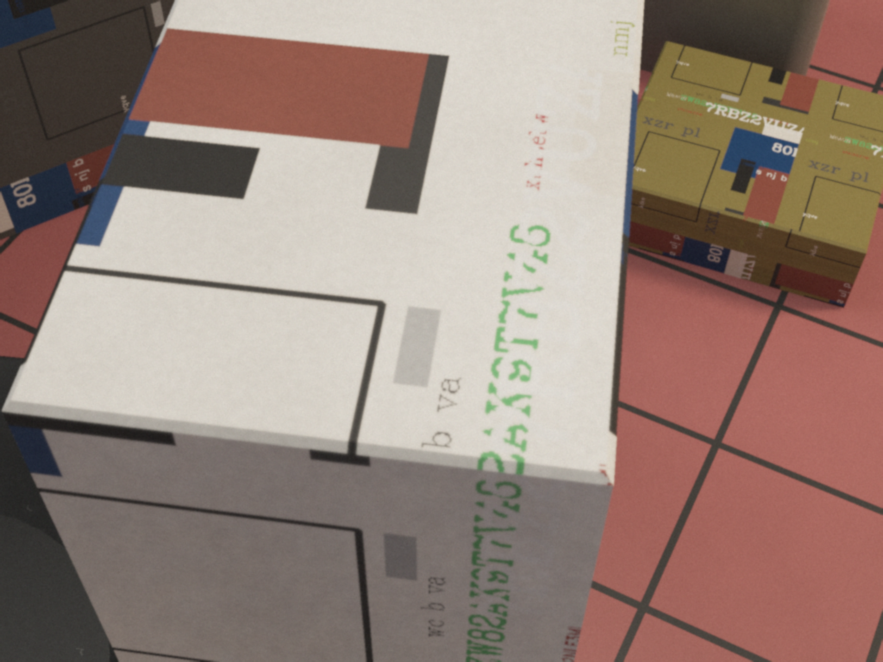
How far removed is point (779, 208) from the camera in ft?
1.26

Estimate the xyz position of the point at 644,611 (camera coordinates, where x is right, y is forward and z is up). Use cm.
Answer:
(5.3, 33.3, -7.4)

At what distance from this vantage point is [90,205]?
131 millimetres

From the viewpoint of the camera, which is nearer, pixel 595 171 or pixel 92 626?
pixel 595 171

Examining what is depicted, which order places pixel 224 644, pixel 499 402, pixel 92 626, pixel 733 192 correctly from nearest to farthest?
1. pixel 499 402
2. pixel 224 644
3. pixel 92 626
4. pixel 733 192

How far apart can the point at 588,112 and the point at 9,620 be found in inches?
9.70

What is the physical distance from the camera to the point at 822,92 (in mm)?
418

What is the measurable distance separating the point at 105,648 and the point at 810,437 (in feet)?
0.67

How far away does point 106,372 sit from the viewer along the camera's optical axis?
11.7cm

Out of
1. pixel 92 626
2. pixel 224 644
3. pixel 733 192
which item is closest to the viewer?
pixel 224 644

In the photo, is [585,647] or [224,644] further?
[585,647]

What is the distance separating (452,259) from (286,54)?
0.118 ft

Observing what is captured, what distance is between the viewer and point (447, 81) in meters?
0.14

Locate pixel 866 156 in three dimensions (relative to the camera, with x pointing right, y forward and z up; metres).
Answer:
(0.133, 0.400, 0.055)

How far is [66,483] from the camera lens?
12.4cm

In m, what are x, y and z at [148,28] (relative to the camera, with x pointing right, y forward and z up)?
(-0.088, 0.384, 0.091)

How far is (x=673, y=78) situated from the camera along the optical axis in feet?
1.38

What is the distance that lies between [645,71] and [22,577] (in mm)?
276

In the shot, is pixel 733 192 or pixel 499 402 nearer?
pixel 499 402

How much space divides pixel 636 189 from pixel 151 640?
26.9 centimetres

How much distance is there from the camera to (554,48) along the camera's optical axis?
0.478 ft

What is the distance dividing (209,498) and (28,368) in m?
0.02

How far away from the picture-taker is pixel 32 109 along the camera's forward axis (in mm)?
381
